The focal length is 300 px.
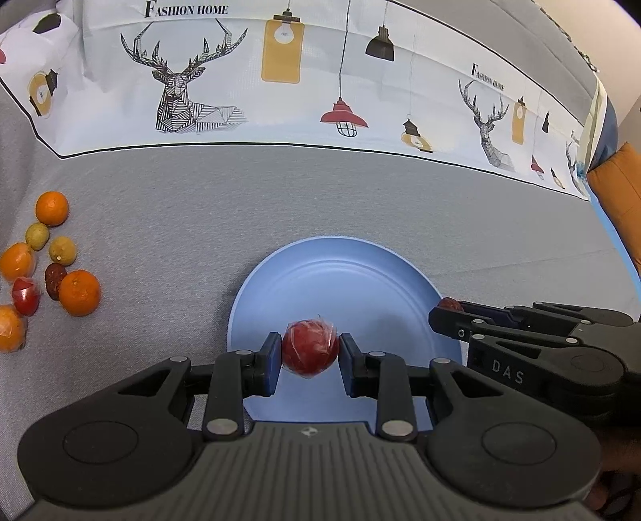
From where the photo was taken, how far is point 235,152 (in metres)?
0.338

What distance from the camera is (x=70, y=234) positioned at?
0.724ft

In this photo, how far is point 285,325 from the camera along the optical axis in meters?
0.236

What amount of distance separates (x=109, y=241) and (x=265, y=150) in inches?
8.48

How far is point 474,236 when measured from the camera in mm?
375

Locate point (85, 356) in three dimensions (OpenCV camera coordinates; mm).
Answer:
(-176, 68, 175)

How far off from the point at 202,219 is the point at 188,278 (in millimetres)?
67

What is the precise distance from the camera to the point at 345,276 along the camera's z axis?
0.899ft

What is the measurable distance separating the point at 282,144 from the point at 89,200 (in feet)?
0.821

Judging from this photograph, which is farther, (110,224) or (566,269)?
(566,269)

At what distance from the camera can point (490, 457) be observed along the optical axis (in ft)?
0.145

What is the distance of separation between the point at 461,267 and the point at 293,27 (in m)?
0.428

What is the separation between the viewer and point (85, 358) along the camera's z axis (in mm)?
174

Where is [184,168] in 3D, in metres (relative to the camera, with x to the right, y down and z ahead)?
(-0.144, -0.112, 0.303)

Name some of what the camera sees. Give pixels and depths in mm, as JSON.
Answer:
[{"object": "blue plate", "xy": [344, 276], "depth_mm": 274}, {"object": "grey tablecloth", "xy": [200, 209], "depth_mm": 280}, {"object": "plastic-wrapped red fruit", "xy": [309, 346], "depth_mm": 140}]

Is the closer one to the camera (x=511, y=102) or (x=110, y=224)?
(x=110, y=224)

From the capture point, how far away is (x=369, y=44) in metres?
0.394

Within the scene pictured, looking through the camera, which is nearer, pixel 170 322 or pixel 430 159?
pixel 170 322
